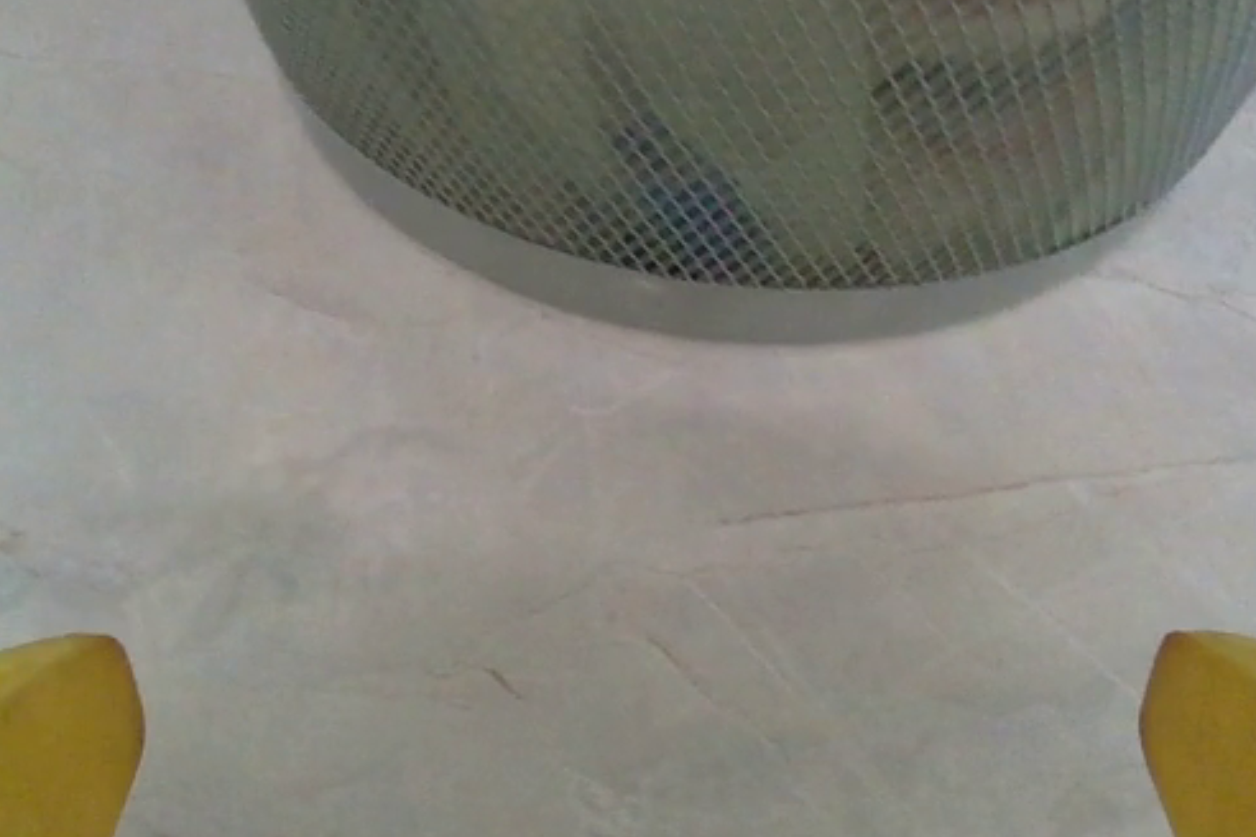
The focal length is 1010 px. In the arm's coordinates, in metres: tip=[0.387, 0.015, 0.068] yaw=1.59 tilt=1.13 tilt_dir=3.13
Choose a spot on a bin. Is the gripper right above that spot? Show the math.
Bin: pixel (774, 6)
Where the gripper would land: (615, 813)
Error right in the image ≈ 0.014 m
Error up in the image ≈ 0.065 m
Image right, in the arm's axes = (cos(yaw), sin(yaw)) = (cos(1.59), sin(1.59)) = (-0.019, 1.000)
Image up, in the arm's axes = (-sin(yaw), cos(yaw)) = (-1.000, -0.019)
Move = error right · image right + error up · image up = 0.014 · (-0.019, 1.000) + 0.065 · (-1.000, -0.019) = (-0.065, 0.013) m
Goal = tip + move = (0.387, 0.015) + (-0.065, 0.013) = (0.322, 0.028) m
Distance to move = √((-0.065)² + 0.013²) = 0.066 m
Lined up (within 0.02 m)? 0.066 ≥ 0.02, so no
